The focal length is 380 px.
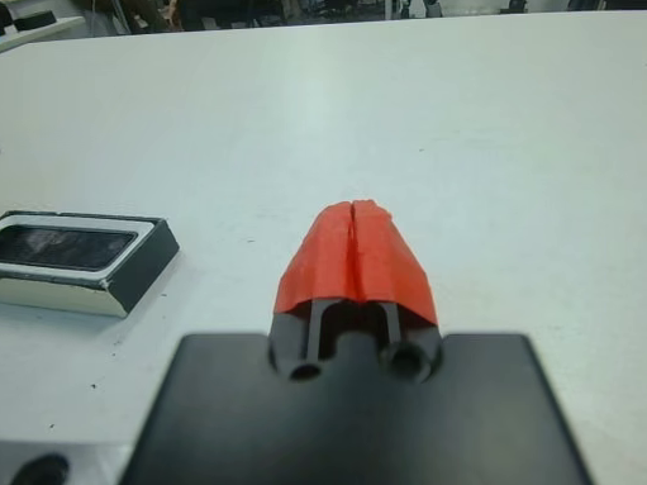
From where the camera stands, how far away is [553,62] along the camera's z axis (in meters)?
0.360

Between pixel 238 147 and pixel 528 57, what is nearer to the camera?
pixel 238 147

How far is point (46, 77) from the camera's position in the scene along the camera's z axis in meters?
0.550

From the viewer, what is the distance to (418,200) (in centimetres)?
21.4

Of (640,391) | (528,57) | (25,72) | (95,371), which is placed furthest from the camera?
(25,72)

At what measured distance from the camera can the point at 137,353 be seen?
16.0 cm

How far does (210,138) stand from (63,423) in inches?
9.25

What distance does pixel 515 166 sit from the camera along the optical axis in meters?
0.227

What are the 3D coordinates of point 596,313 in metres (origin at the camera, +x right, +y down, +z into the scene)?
(0.106, 0.028, 0.139)

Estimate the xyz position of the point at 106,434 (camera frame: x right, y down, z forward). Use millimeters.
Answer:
(-75, 67, 135)

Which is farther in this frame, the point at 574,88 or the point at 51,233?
the point at 574,88

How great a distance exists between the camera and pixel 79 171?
0.305m

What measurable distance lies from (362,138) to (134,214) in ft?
0.538

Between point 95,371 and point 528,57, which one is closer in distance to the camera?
point 95,371

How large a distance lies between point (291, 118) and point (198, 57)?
293 mm

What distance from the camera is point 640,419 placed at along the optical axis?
0.354ft

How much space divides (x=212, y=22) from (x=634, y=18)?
2.310 meters

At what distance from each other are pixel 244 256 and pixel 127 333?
2.44 inches

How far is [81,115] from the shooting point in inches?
15.87

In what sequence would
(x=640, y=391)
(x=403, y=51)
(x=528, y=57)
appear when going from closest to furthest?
(x=640, y=391) < (x=528, y=57) < (x=403, y=51)

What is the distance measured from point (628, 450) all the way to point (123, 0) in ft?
10.918

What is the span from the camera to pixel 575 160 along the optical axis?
223mm

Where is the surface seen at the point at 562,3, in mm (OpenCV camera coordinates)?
(1568, -1572, 2364)
